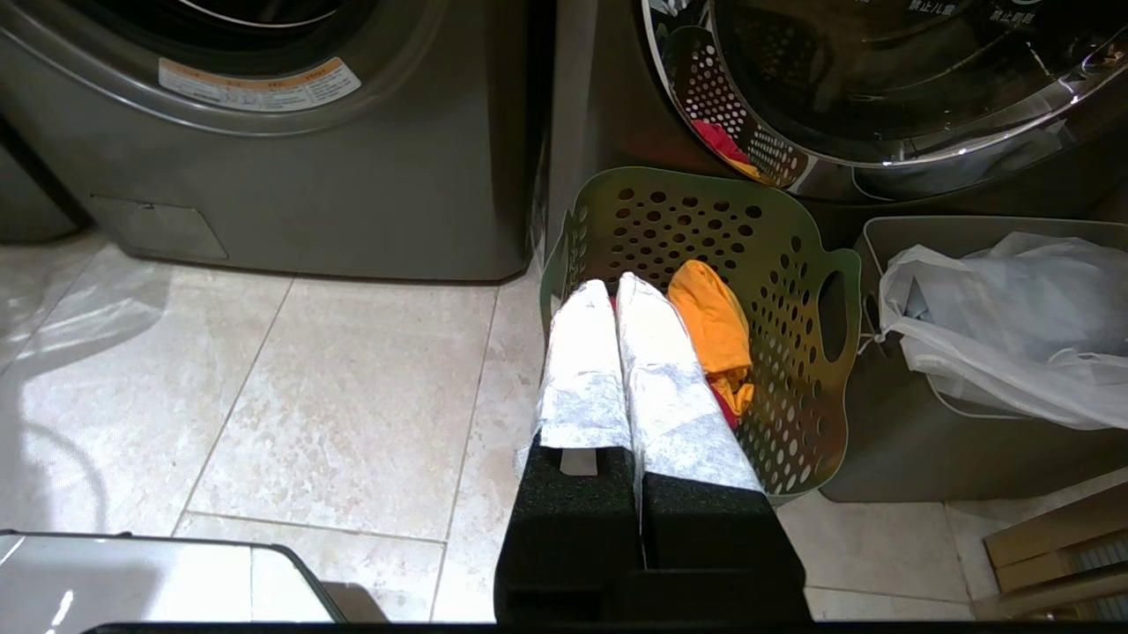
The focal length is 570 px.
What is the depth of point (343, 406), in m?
0.811
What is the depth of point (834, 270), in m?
0.578
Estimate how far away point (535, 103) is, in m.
0.698
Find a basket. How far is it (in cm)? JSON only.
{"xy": [652, 218], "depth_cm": 72.0}
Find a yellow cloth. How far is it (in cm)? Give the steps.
Location: (707, 305)
Edges: (685, 263), (751, 399)
Size in pixels = sqrt((751 - 685)^2 + (399 - 263)^2) = 151 px
Physical size: about 19.4 cm
Depth = focal length * physical size / size in pixels = 570 * 19.4 / 151 = 73.2 cm
